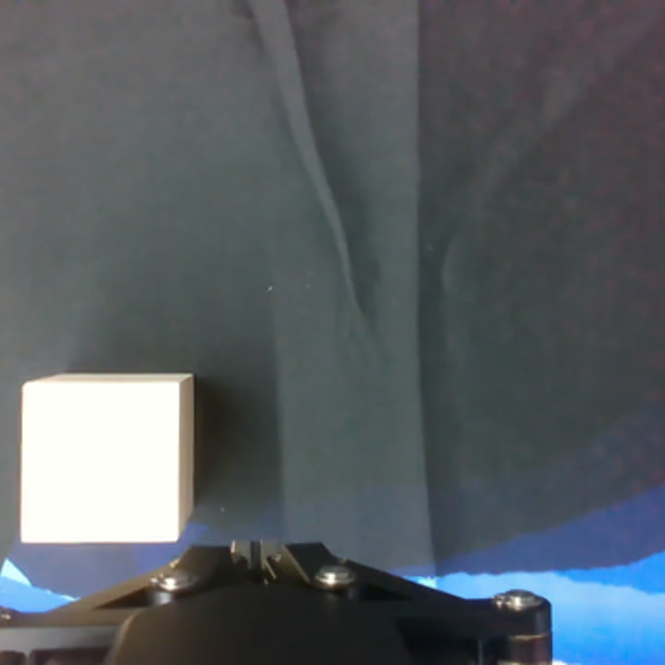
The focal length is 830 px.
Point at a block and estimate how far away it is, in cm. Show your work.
Location: (104, 422)
Edges: (107, 375), (107, 542)
Apparent size = 542 - 375 = 167 px
True size ≈ 6.2 cm
Distance from the camera = focal length × true size / apparent size = 830 × 6.2 / 167 = 30.8 cm
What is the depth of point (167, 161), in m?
0.371
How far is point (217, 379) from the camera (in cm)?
36.9
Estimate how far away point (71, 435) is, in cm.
31.1
